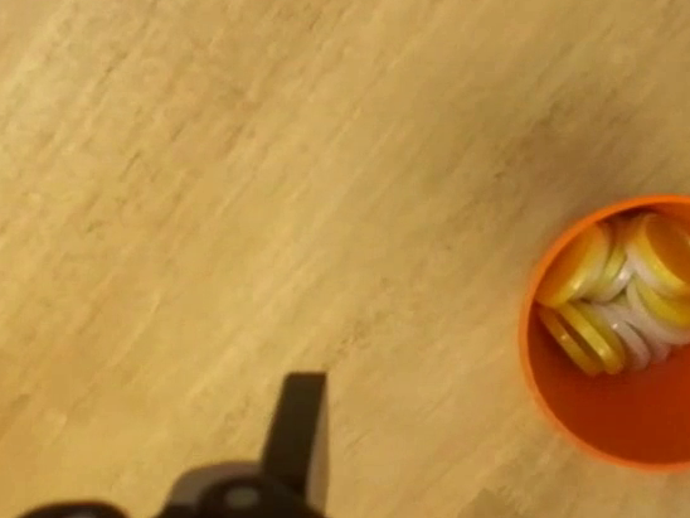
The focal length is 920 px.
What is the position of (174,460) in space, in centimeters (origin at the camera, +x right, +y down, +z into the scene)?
(-6.6, 7.8, 35.9)

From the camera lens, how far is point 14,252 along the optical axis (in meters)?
0.353

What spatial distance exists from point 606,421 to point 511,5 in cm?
14.5

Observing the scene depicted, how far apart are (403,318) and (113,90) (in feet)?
0.436

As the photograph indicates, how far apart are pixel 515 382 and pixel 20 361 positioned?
189 millimetres

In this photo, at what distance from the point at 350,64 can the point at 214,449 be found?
0.154 meters

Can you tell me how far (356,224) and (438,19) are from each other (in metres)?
0.077

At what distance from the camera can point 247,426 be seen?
1.161 feet

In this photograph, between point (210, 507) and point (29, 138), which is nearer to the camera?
point (210, 507)

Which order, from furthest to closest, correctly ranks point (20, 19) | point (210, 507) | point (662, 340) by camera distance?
point (20, 19), point (662, 340), point (210, 507)

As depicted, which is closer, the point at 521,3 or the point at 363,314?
the point at 521,3

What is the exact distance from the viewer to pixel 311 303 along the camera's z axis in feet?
1.126

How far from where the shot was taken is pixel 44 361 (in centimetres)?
35.8

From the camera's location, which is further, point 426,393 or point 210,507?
point 426,393

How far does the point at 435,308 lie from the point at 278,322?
5.8 cm

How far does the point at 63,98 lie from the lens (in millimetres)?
342

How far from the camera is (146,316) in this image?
0.351m

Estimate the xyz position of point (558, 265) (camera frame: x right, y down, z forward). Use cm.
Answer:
(6.8, 0.2, 29.0)

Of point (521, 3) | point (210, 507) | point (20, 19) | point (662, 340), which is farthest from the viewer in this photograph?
point (20, 19)

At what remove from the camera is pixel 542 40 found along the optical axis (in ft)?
1.048

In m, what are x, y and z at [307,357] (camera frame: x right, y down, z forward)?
(-0.014, 0.037, 0.347)

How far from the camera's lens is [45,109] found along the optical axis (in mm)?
344

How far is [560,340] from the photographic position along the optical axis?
11.79 inches
